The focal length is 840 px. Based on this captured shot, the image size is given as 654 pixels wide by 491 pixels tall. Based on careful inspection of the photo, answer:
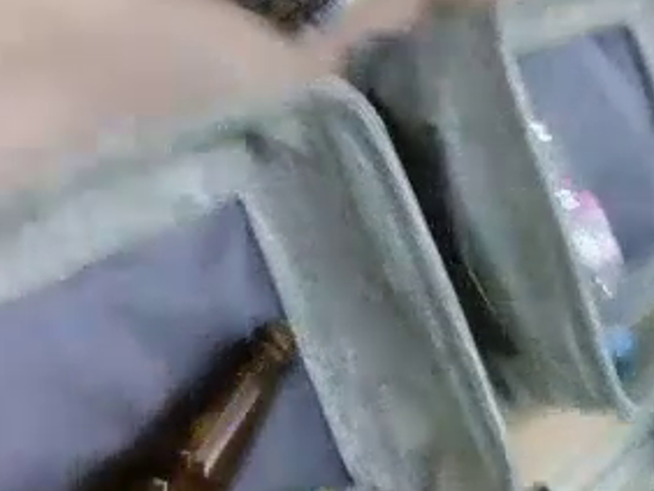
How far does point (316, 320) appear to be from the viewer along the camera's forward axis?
1.345ft

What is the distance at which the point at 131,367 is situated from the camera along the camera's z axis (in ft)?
1.195

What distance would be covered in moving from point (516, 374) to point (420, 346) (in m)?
0.082

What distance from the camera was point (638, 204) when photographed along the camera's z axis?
55.7cm

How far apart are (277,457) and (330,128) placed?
15.8cm

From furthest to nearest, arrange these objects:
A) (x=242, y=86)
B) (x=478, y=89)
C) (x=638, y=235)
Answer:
(x=638, y=235)
(x=242, y=86)
(x=478, y=89)

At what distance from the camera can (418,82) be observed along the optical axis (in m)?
0.408

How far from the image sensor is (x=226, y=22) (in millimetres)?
417

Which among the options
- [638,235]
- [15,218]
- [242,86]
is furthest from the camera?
[638,235]

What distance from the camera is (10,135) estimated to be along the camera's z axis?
1.157 feet

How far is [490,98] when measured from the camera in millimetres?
375

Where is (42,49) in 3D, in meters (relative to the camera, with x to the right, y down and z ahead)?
(-0.131, -0.089, 0.365)

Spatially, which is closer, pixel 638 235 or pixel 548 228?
pixel 548 228

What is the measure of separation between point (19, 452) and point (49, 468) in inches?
0.59

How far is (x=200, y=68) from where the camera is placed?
0.406m

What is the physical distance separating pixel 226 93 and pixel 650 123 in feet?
1.069

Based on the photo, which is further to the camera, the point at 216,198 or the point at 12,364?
the point at 216,198

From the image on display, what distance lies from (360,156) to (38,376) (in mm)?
168

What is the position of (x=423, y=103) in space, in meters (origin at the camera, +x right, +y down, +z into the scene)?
(0.046, -0.070, 0.407)

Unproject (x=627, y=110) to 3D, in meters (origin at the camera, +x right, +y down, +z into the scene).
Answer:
(0.211, -0.098, 0.564)

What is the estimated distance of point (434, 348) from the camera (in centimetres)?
37.9

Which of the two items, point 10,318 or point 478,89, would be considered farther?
point 478,89

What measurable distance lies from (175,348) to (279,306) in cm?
5.7
